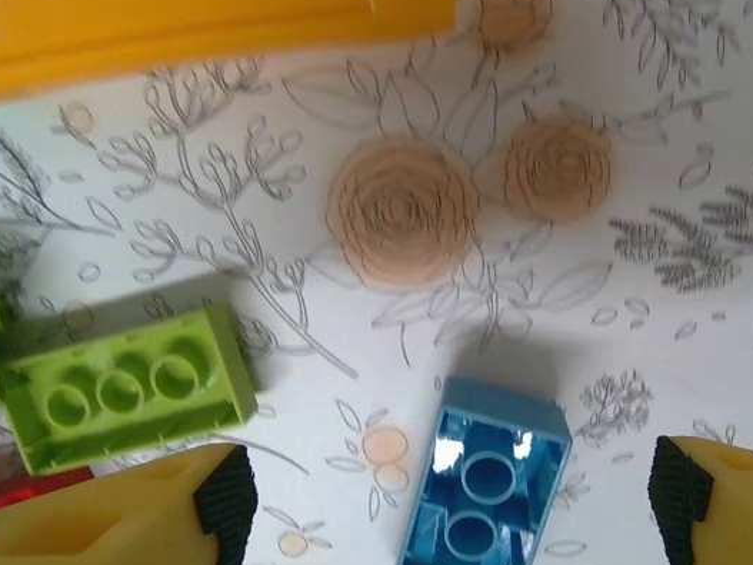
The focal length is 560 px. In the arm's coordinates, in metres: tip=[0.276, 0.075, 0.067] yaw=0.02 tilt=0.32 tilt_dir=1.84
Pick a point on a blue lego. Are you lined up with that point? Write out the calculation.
Blue lego: at (500, 446)
Where the gripper would land: (467, 359)
Gap right in the image ≈ 0.009 m
Gap up in the image ≈ -0.017 m
Image right, in the arm's axes = (cos(yaw), sin(yaw)) = (cos(0.02), sin(0.02)) = (1.000, 0.020)
Image up, in the arm's axes = (-sin(yaw), cos(yaw)) = (-0.020, 1.000)
Move = gap right * image right + gap up * image up = 0.009 * (1.000, 0.020) + (-0.017) * (-0.020, 1.000) = (0.009, -0.017) m
Goal = tip + move = (0.276, 0.075) + (0.009, -0.017) = (0.285, 0.058) m
Distance to move = sqrt(0.009^2 + (-0.017)^2) = 0.019 m
Lined up (within 0.02 m)? 0.019 < 0.02, so yes
